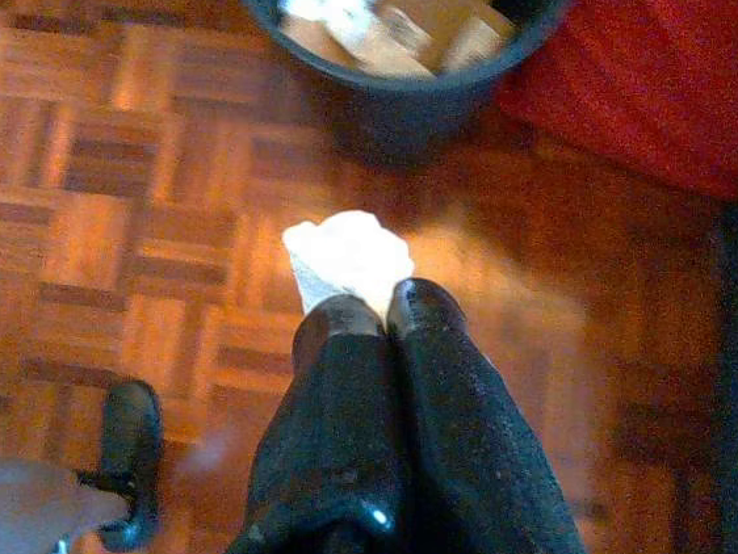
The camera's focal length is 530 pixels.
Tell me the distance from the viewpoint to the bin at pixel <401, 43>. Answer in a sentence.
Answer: I'd say 22.4 in.
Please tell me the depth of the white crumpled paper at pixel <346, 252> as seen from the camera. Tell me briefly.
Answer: Around 3.9 in.
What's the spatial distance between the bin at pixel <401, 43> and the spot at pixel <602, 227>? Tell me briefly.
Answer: Somewhere around 13.2 in.
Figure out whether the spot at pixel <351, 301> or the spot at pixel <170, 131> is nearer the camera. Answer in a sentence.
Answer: It's the spot at pixel <351, 301>.
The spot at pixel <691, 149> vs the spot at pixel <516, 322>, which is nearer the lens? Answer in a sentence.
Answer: The spot at pixel <691, 149> is closest.
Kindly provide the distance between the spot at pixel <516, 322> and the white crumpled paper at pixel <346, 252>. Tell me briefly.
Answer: About 23.4 in.
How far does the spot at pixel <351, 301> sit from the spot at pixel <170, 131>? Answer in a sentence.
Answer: That's roughly 28.3 in.
